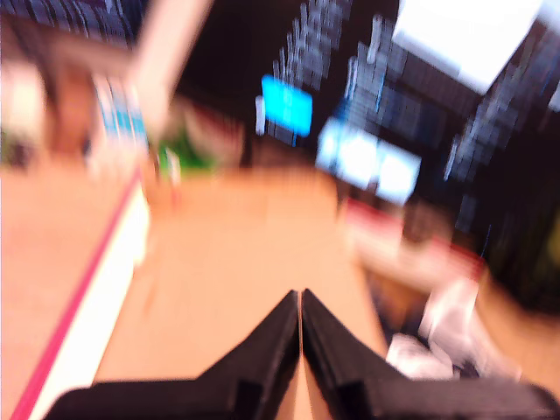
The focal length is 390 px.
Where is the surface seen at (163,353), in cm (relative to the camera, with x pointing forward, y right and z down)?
(31.9, -10.2, 10.9)

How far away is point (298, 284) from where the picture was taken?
16.87 inches

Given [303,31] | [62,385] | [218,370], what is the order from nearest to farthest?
[218,370]
[62,385]
[303,31]

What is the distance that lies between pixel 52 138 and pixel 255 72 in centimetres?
22.9

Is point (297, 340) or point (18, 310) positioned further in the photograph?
point (18, 310)

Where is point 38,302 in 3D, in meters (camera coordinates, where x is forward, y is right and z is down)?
(0.305, -0.192, 0.065)

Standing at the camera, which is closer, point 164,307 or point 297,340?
point 297,340

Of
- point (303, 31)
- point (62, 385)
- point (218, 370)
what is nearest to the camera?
point (218, 370)

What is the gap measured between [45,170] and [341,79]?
0.327 m

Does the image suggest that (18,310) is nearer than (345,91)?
Yes

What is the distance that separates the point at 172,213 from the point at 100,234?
3.13 inches

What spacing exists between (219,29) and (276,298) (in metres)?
0.286

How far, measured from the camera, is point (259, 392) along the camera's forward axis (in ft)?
0.231

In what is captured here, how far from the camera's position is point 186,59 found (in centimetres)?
43.9

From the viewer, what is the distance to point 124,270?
0.354 m

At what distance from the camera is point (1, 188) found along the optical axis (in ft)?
1.175

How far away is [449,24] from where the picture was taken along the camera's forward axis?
41.5cm

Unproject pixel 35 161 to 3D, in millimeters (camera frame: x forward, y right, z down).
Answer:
(397, -254, -57)

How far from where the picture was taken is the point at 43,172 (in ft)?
1.287

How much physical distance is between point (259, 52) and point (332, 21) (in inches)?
3.27

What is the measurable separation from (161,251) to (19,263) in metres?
0.114

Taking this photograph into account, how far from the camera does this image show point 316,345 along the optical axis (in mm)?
95

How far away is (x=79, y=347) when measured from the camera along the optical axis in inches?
11.36
